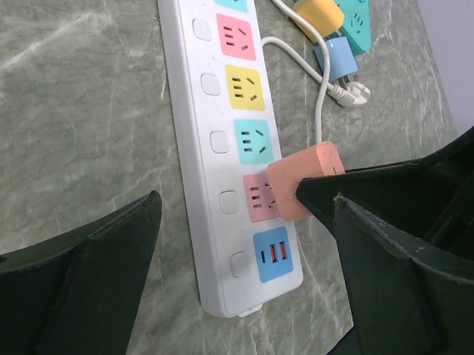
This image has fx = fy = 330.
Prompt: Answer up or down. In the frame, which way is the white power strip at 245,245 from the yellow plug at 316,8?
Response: down

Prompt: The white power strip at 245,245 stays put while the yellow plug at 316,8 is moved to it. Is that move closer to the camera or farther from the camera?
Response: closer

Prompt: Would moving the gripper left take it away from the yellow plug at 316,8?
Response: Yep

